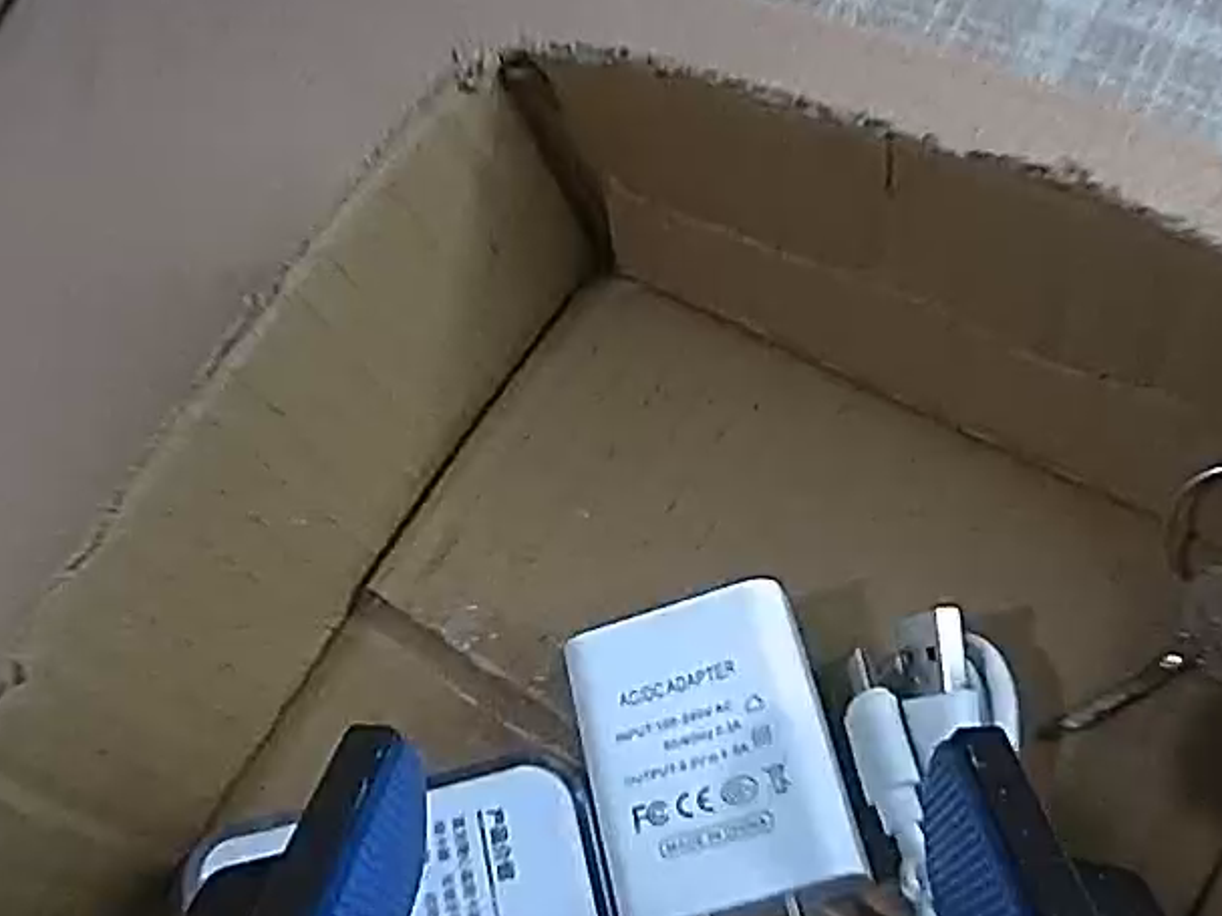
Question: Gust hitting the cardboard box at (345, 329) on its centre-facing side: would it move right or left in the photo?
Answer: Left.

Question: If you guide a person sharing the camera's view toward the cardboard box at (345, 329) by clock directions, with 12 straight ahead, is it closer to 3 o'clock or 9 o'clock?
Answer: 9 o'clock.

